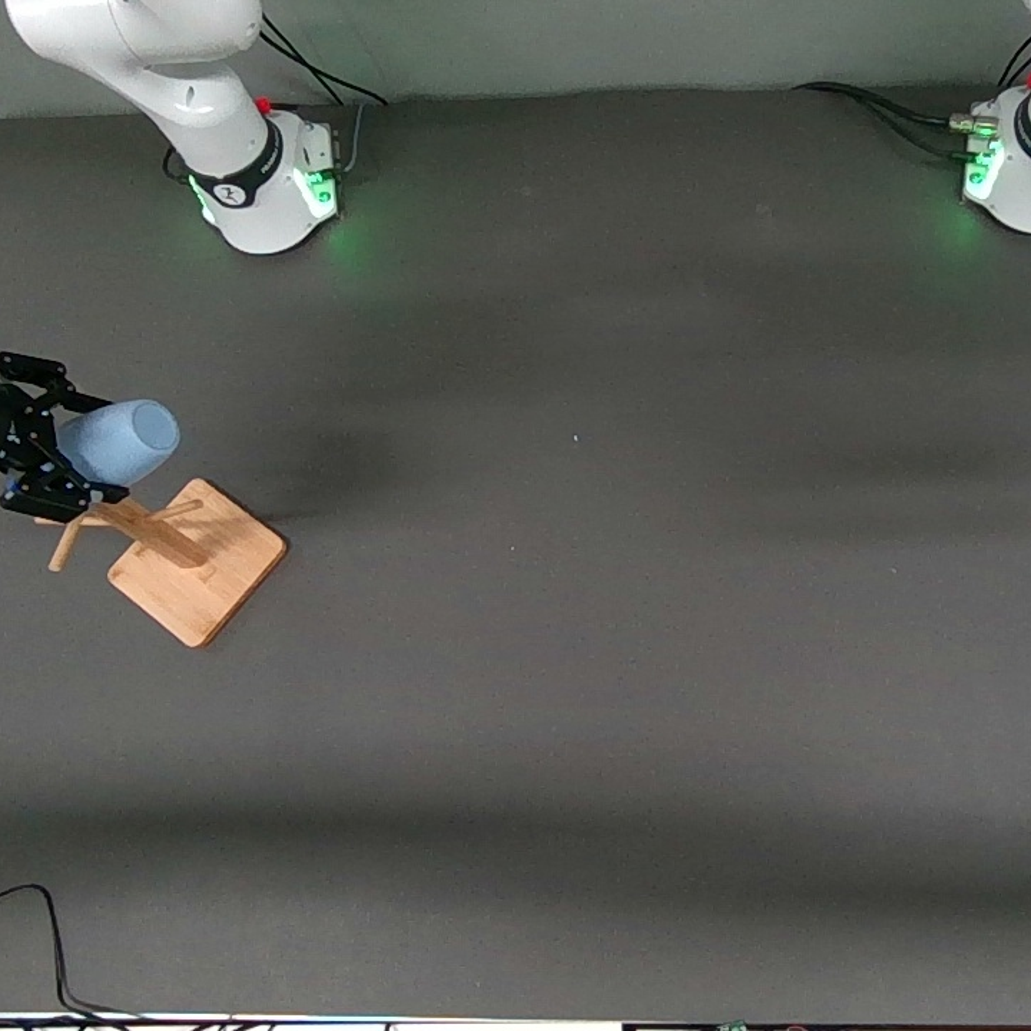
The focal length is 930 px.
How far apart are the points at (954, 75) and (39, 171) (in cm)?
131.2
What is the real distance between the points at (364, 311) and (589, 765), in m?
0.655
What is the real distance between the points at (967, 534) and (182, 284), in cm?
106.3
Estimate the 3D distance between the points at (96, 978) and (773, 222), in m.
1.173
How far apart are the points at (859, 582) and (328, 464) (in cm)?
65.6
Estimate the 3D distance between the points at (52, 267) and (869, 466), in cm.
112.4
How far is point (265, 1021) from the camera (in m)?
0.944
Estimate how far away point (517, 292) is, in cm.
122.3
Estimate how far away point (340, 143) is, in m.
1.316
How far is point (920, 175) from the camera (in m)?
1.267
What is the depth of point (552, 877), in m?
0.977
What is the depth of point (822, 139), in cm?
129.4
